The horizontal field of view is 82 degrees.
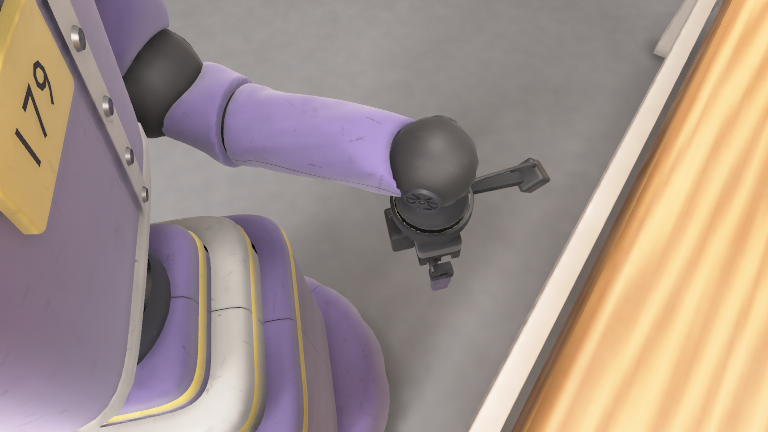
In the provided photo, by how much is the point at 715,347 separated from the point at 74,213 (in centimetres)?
25.8

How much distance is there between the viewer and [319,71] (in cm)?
128.6

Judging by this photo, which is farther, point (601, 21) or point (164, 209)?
point (601, 21)

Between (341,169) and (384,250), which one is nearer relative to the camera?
(341,169)

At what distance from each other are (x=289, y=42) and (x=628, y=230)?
132.1 cm

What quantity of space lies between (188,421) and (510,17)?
4.648ft

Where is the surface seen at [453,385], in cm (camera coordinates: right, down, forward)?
(13.7, 33.5, 87.1)

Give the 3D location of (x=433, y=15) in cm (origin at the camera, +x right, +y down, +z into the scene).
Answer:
(15.6, -63.4, 139.4)

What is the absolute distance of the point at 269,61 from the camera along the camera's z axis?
131.0 cm

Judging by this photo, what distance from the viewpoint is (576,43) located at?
1321mm

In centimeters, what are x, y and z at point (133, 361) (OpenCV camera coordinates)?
(-12.9, 7.5, 22.6)

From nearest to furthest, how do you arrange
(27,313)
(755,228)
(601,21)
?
(27,313), (755,228), (601,21)

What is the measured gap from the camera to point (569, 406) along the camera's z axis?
0.172 metres

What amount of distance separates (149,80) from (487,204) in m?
0.871

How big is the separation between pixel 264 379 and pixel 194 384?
83 mm

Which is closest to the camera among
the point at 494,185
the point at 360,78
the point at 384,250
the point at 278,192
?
the point at 494,185

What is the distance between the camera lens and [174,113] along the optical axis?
12.19 inches

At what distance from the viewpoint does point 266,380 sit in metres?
0.400

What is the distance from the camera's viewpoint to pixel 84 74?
6.81 inches

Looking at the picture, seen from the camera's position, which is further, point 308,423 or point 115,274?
point 308,423

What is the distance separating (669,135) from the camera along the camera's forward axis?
0.783 feet

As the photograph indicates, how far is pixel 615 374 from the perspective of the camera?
0.177 metres

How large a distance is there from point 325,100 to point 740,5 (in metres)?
0.277
